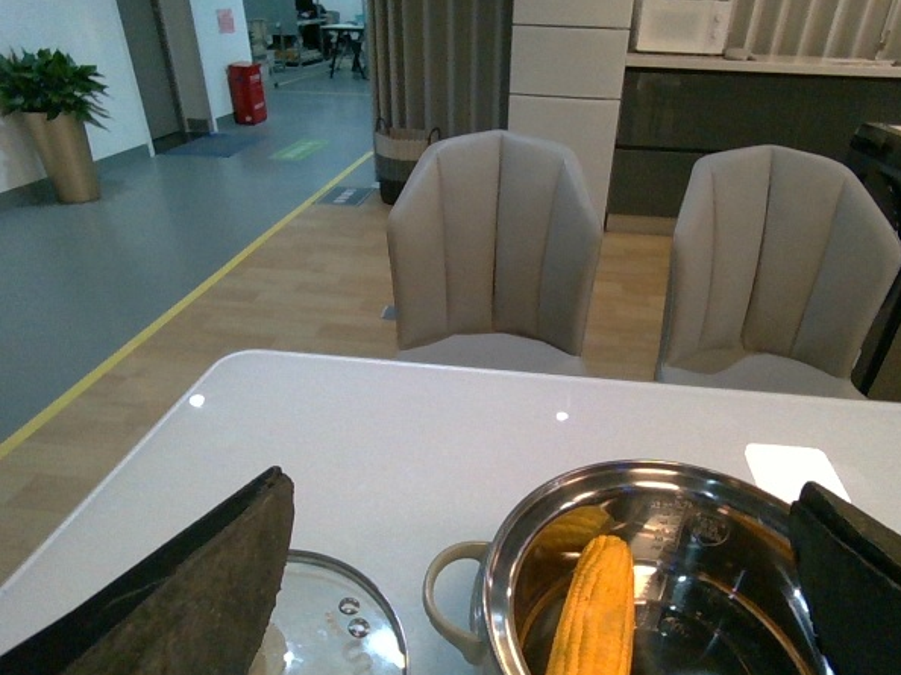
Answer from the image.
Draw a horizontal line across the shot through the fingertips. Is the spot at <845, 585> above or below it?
Below.
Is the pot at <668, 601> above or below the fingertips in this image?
Below.
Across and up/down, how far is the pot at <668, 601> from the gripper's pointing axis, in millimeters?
Right 126 mm; down 299 mm.
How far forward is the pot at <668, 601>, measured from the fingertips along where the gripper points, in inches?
Around 8.6 in.
